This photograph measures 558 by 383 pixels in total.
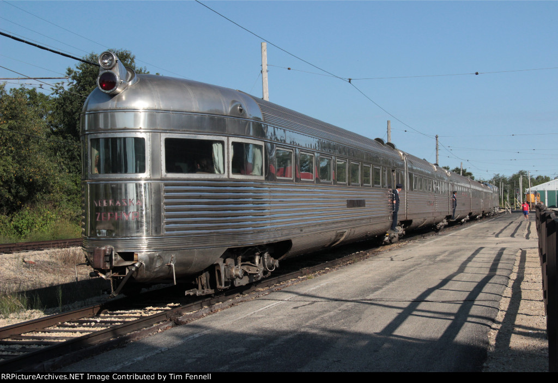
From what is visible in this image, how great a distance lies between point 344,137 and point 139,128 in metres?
6.50

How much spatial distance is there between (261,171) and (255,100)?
1337mm

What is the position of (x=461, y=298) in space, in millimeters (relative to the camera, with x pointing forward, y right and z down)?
(7828, 2877, 1689)

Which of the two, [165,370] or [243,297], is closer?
[165,370]

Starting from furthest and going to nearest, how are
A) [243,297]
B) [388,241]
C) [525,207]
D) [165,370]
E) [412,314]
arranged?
[525,207] > [388,241] > [243,297] > [412,314] > [165,370]

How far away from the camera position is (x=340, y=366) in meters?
4.90

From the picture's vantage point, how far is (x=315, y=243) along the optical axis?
1062cm

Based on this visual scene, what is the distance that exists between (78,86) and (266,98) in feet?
72.8

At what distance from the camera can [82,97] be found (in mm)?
32781

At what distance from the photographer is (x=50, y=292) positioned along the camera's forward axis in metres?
10.6

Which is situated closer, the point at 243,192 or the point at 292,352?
the point at 292,352

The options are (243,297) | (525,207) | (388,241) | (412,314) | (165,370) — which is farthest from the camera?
(525,207)

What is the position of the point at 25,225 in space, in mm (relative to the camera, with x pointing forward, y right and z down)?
(23359, -11912, 1587)

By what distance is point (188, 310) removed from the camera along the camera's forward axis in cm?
741

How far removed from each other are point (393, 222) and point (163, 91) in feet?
35.0

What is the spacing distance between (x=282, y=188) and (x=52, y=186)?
20682mm

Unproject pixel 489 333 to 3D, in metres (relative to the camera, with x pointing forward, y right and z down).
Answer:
(5.93, 2.50, 1.69)

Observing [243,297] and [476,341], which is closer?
[476,341]

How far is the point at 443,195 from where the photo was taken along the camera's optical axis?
25.0 metres

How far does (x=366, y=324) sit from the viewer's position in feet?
21.1

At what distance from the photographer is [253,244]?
8.10 metres

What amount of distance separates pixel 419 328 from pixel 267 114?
4531mm

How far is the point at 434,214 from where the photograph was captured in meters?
22.5
